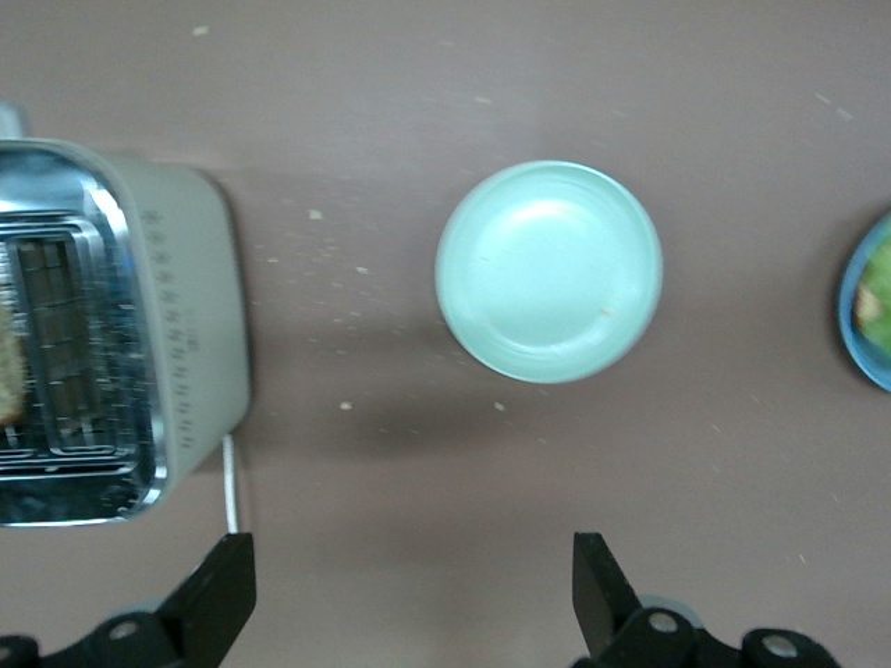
### To push the toaster toward the gripper, which side of it should your hand go on, right or left, as seen from the camera?
left

### Would tapping the toaster from the left move it closer to the middle of the image?
yes

